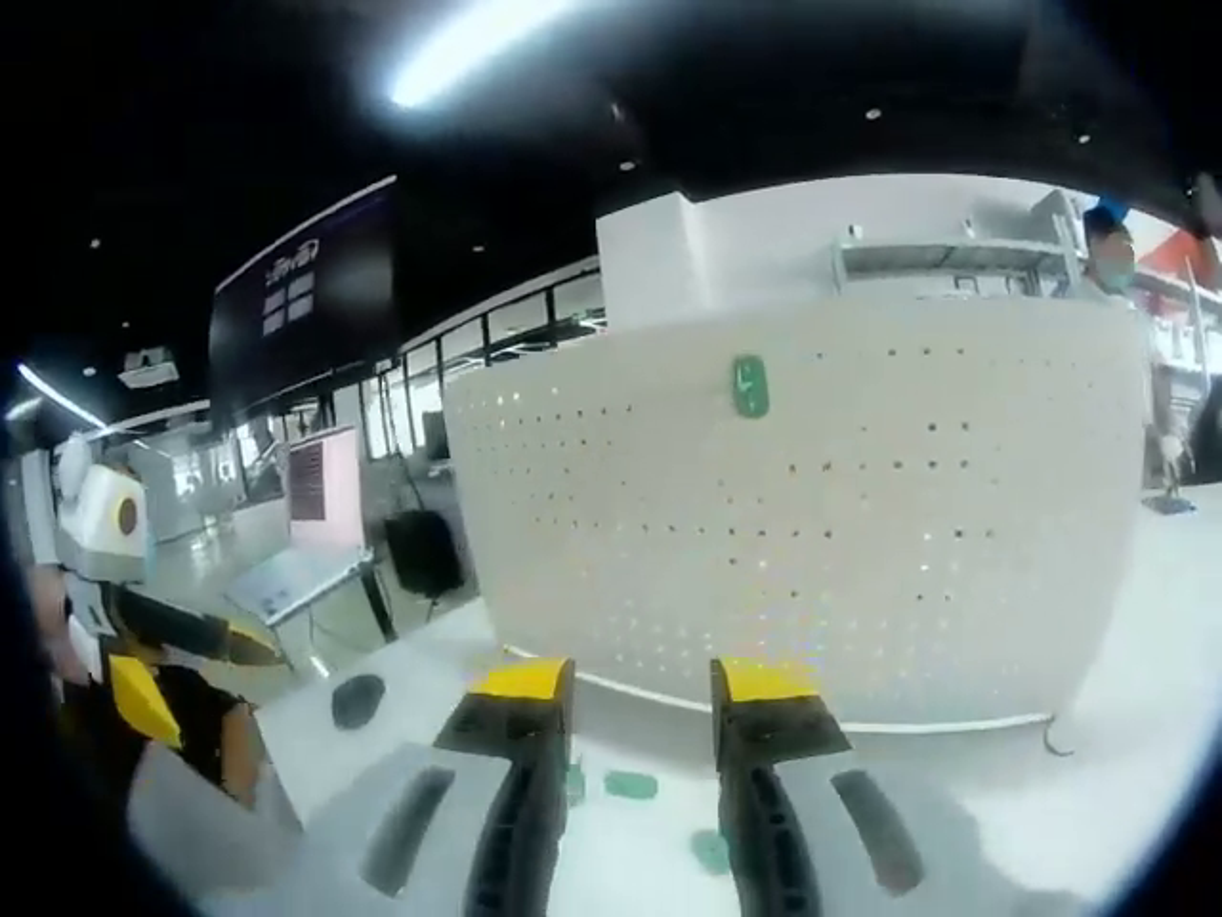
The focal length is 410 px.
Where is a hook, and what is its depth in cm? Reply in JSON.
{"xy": [747, 384], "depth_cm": 27.7}
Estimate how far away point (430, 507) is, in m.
2.622
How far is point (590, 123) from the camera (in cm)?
169.1
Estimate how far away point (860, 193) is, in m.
1.920
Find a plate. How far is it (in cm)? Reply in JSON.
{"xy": [860, 535], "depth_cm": 25.7}
